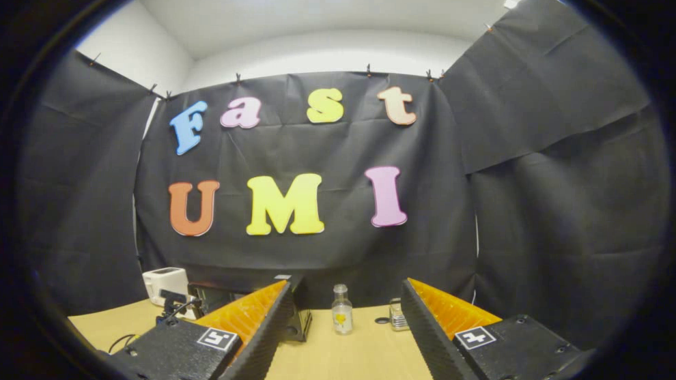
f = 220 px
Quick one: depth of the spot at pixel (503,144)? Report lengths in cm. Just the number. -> 72.8
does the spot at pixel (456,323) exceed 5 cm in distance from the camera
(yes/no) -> Yes
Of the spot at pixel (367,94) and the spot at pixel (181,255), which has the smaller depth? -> spot at pixel (181,255)
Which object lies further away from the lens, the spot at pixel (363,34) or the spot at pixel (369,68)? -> spot at pixel (363,34)
